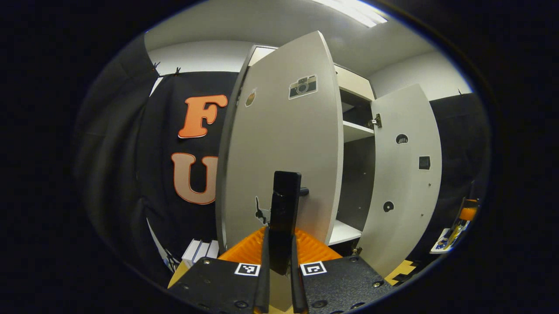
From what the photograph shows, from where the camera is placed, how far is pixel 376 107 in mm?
200

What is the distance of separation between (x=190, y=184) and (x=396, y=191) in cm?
42.2

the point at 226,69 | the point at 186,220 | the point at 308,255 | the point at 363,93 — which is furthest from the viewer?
the point at 226,69

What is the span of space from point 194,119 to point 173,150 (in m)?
0.107

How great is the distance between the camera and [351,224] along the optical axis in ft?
0.717

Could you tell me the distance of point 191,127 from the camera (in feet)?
0.980

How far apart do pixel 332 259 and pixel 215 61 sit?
0.675 m

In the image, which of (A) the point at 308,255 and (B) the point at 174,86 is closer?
(A) the point at 308,255

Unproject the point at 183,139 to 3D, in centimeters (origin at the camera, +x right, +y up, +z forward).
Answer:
(-24.4, 5.7, 29.3)

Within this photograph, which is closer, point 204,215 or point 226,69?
point 204,215

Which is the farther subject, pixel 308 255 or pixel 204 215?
pixel 204 215

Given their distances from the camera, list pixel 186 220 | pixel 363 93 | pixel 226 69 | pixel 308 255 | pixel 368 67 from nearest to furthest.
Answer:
1. pixel 308 255
2. pixel 363 93
3. pixel 186 220
4. pixel 226 69
5. pixel 368 67

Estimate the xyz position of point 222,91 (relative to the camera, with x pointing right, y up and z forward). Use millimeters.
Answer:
(-159, 216, 328)

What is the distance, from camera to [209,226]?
0.985 feet

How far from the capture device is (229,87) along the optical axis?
13.15 inches

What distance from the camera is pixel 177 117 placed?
28.9 cm

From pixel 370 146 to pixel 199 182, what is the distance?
38.4 cm

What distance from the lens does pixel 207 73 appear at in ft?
1.054

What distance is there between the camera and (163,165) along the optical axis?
276 millimetres

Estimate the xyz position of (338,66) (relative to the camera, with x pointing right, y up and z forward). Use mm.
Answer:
(119, 211, 202)

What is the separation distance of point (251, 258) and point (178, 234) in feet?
1.286

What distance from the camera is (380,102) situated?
18.8 cm

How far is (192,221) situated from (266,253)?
1.088 feet
